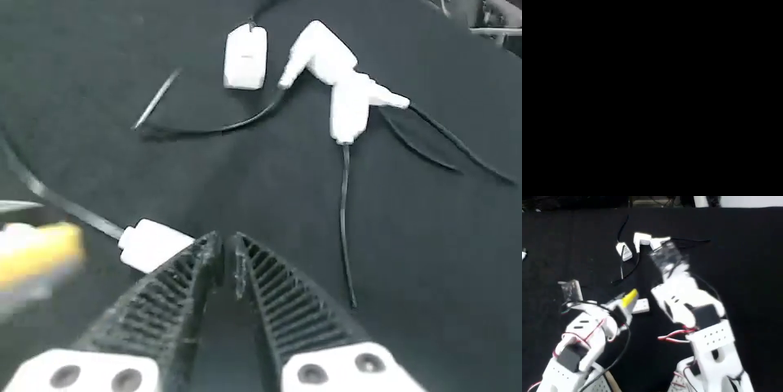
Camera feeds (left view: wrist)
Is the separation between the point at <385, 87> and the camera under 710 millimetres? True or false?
true
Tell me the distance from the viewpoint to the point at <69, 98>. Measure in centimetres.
about 28.7 centimetres
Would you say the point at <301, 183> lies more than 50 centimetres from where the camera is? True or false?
false
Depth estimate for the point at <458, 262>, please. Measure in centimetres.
about 29.0 centimetres
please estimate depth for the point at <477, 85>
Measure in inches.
about 13.8 inches
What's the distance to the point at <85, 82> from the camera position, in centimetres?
about 29.4 centimetres
